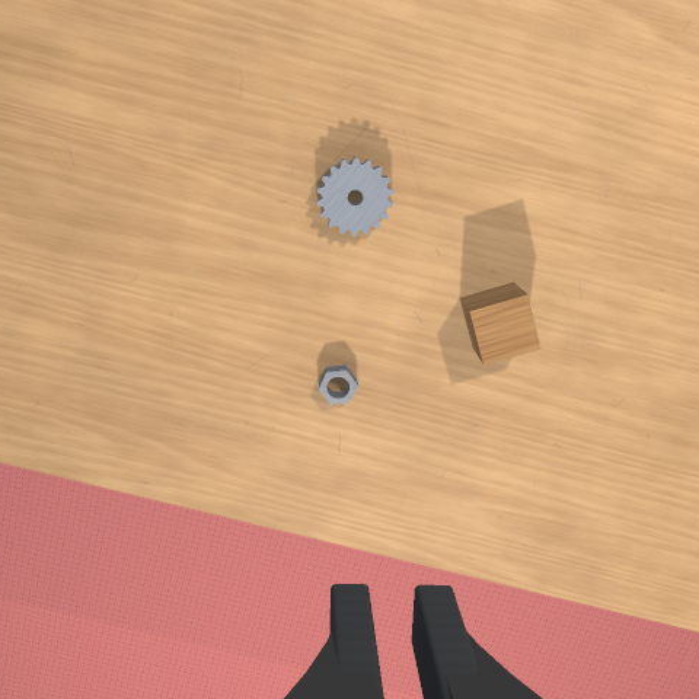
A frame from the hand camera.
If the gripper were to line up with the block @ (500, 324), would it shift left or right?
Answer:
Right.
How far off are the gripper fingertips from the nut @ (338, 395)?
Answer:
12.2 inches.
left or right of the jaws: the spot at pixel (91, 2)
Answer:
Left.
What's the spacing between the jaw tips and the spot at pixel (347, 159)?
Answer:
12.2 inches.
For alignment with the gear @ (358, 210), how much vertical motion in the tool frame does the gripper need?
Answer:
Up: 1.3 inches.
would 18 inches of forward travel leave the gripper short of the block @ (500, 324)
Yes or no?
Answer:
No.
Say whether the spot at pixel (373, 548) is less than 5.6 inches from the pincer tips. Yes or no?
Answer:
No.
